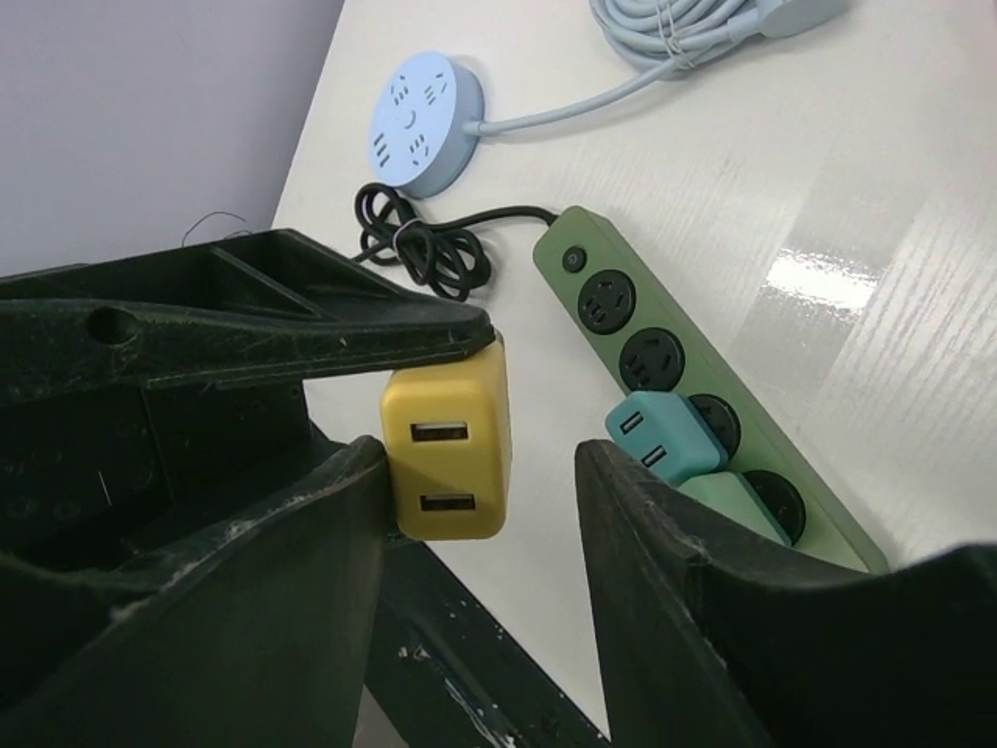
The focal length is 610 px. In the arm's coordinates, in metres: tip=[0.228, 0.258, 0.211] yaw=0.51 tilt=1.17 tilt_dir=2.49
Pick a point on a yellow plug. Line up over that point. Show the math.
Yellow plug: pixel (444, 413)
Going straight down, the gripper lands at: (484, 445)
Gap right in the picture ≈ 0.007 m (as if seen from straight overhead; perspective puts the point's pixel left of the landing spot)
Gap up in the picture ≈ 0.006 m
Picture right, in the arm's axes = (cos(yaw), sin(yaw)) = (cos(0.51), sin(0.51)) = (0.873, 0.488)
Picture up, in the arm's axes = (-sin(yaw), cos(yaw)) = (-0.488, 0.873)
Move = gap right × picture right + gap up × picture up = 0.007 × (0.873, 0.488) + 0.006 × (-0.488, 0.873) = (0.003, 0.009) m
Goal = tip + move = (0.228, 0.258) + (0.003, 0.009) = (0.231, 0.267) m
Distance to move = √(0.003² + 0.009²) = 0.009 m
Already lined up (within 0.02 m)? 0.009 < 0.02, so yes
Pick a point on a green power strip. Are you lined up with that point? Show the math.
Green power strip: pixel (651, 349)
Going straight down, the gripper lands at: (484, 445)
Gap right in the picture ≈ -0.049 m (as if seen from straight overhead; perspective puts the point's pixel right of the landing spot)
Gap up in the picture ≈ 0.052 m
Picture right, in the arm's axes = (cos(yaw), sin(yaw)) = (cos(0.51), sin(0.51)) = (0.873, 0.488)
Picture up, in the arm's axes = (-sin(yaw), cos(yaw)) = (-0.488, 0.873)
Move = gap right × picture right + gap up × picture up = -0.049 × (0.873, 0.488) + 0.052 × (-0.488, 0.873) = (-0.068, 0.021) m
Goal = tip + move = (0.228, 0.258) + (-0.068, 0.021) = (0.160, 0.279) m
Distance to move = √((-0.068)² + 0.021²) = 0.071 m
Lined up (within 0.02 m)? 0.071 ≥ 0.02, so no
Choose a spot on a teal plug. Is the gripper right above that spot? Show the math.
Teal plug: pixel (656, 427)
Going straight down, the gripper lands at: (484, 445)
Gap right in the picture ≈ -0.023 m (as if seen from straight overhead; perspective puts the point's pixel right of the landing spot)
Gap up in the picture ≈ 0.010 m
Picture right, in the arm's axes = (cos(yaw), sin(yaw)) = (cos(0.51), sin(0.51)) = (0.873, 0.488)
Picture up, in the arm's axes = (-sin(yaw), cos(yaw)) = (-0.488, 0.873)
Move = gap right × picture right + gap up × picture up = -0.023 × (0.873, 0.488) + 0.010 × (-0.488, 0.873) = (-0.025, -0.002) m
Goal = tip + move = (0.228, 0.258) + (-0.025, -0.002) = (0.203, 0.256) m
Distance to move = √((-0.025)² + (-0.002)²) = 0.025 m
Lined up (within 0.02 m)? 0.025 ≥ 0.02, so no
